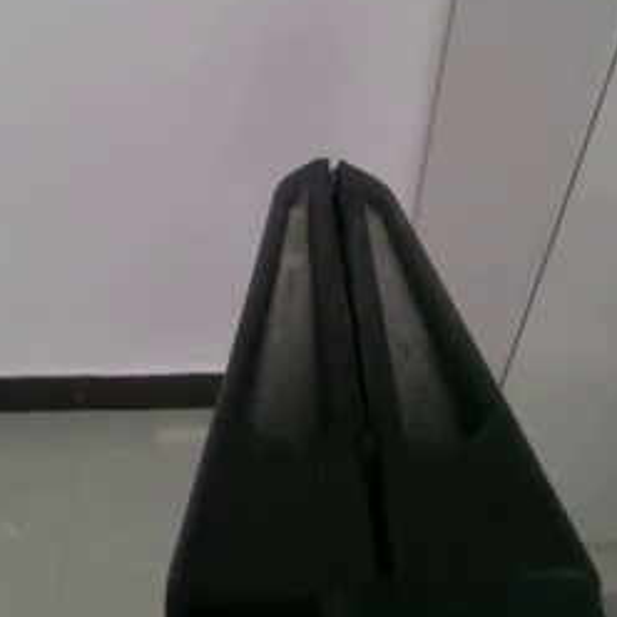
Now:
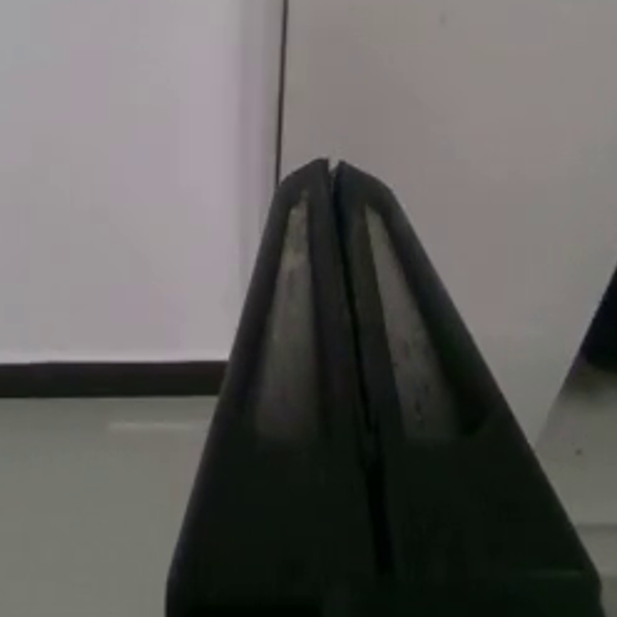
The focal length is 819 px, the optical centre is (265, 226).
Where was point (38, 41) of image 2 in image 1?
[233, 52]
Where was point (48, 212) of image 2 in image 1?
[216, 223]
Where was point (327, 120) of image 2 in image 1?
out of view
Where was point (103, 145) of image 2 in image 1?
[282, 156]
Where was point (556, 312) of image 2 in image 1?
out of view
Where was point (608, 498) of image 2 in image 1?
out of view
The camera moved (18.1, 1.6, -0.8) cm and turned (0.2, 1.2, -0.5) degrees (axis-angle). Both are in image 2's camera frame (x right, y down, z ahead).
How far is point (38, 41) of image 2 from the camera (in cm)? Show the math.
In image 1: (233, 52)
Lens distortion: small
Corrected for the turn = (233, 52) rotated by (-0.2, -1.2, 0.5) degrees = (217, 54)
Disparity in x = 217 - 38 = 179 px
Pixels from centre = 217 - 265 = -48 px
Depth = (focal length * move right - pixels from centre * move ahead) / disparity = (819 * 18.1 - (-48) * (-0.8)) / 179 = (14823.9 - 38.4) / 179 = 14785.5 / 179 = 82.6 cm
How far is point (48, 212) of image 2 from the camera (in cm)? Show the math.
In image 1: (216, 223)
Lens distortion: small
Corrected for the turn = (216, 223) rotated by (-0.2, -1.2, 0.5) degrees = (199, 225)
Disparity in x = 199 - 48 = 151 px
Pixels from centre = 199 - 265 = -66 px
Depth = (focal length * move right - pixels from centre * move ahead) / disparity = (819 * 18.1 - (-66) * (-0.8)) / 151 = (14823.9 - 52.8) / 151 = 14771.1 / 151 = 97.8 cm
